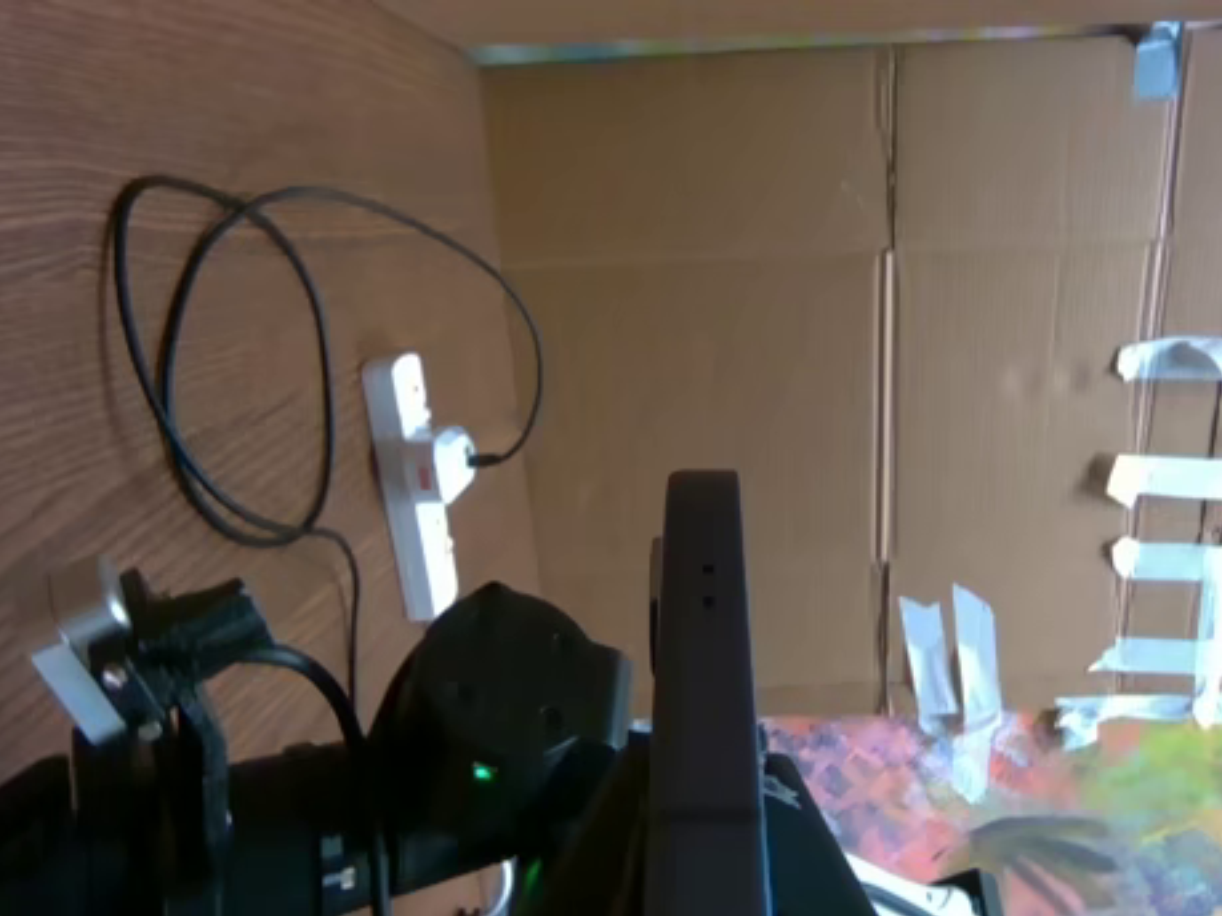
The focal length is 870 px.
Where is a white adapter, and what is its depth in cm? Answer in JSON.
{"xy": [427, 469], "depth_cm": 62.4}
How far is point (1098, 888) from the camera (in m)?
1.251
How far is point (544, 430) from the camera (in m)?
1.054
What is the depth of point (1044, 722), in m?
1.170
